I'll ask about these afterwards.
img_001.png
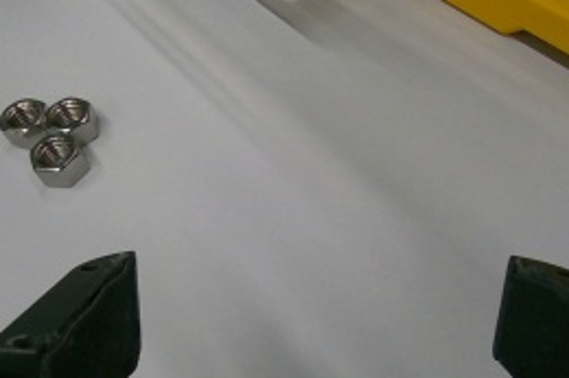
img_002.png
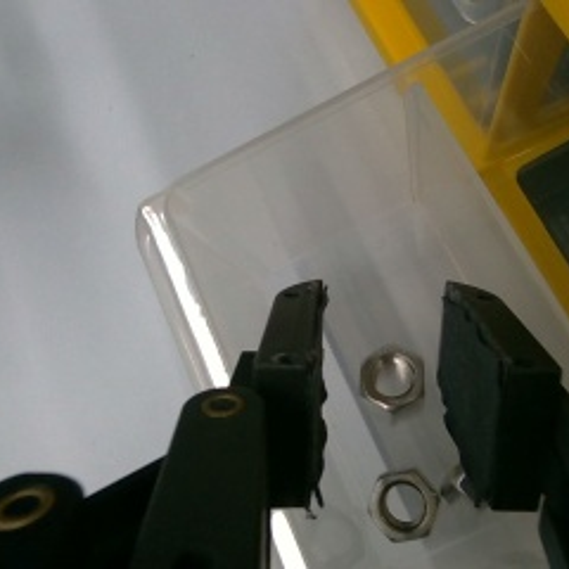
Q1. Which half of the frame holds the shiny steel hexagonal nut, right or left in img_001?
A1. Left.

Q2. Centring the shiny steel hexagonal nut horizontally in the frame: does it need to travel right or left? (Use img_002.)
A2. Left.

